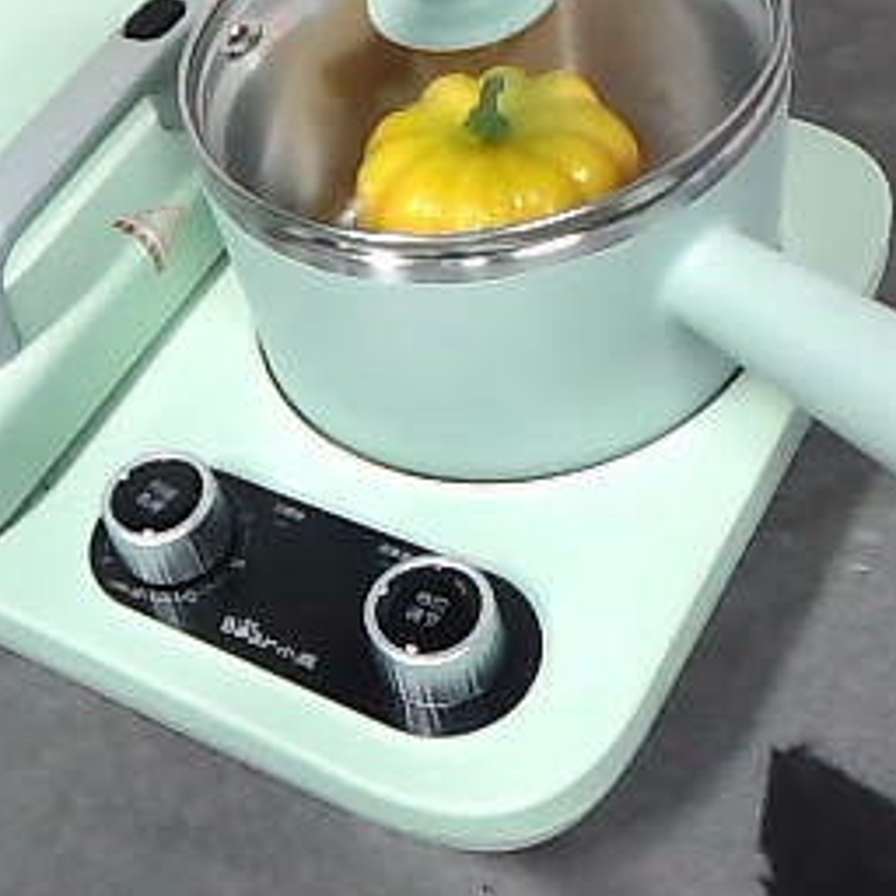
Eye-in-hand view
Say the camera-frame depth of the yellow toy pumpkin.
approximately 43.7 centimetres

